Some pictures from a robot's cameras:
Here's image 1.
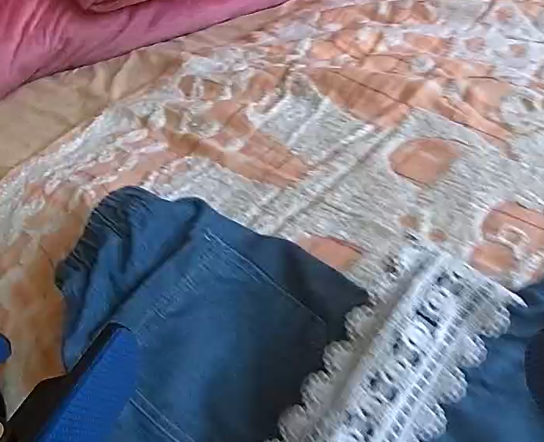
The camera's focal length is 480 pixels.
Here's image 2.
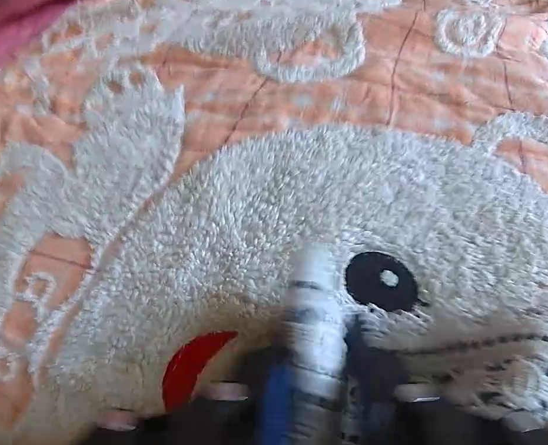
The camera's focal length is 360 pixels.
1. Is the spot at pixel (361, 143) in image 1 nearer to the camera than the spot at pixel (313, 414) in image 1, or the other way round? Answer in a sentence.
Pretty sure it's the spot at pixel (313, 414) in image 1.
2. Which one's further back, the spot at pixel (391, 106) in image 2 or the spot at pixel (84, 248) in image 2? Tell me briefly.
Probably the spot at pixel (391, 106) in image 2.
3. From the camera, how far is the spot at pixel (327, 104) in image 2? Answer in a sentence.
I'd estimate 7.6 in.
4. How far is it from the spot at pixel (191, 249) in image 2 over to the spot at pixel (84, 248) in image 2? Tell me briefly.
Around 2.2 in.
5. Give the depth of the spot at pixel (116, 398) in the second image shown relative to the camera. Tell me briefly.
Roughly 4.6 in from the viewpoint.
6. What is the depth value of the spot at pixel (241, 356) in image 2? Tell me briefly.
4.8 in, roughly.
